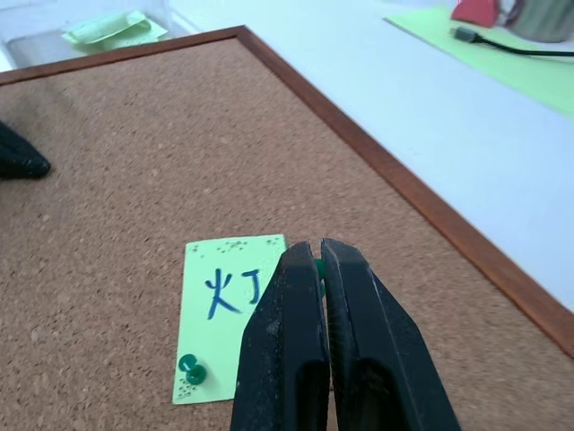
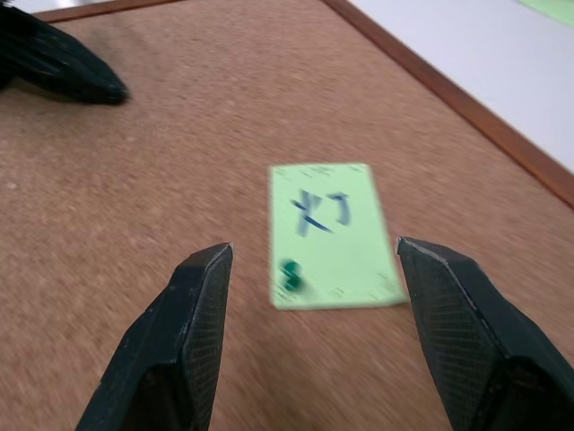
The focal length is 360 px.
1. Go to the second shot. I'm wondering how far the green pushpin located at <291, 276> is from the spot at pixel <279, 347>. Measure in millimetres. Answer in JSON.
{"value_mm": 26}
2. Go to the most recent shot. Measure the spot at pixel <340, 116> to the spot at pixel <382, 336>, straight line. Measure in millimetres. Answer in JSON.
{"value_mm": 126}
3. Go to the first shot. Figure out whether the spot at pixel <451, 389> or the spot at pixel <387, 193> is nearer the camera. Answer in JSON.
{"value": "spot at pixel <451, 389>"}
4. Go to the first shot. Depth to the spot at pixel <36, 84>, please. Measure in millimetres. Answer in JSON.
{"value_mm": 269}
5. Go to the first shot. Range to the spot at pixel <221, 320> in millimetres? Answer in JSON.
{"value_mm": 151}
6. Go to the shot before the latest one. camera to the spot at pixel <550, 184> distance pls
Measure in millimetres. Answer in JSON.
{"value_mm": 220}
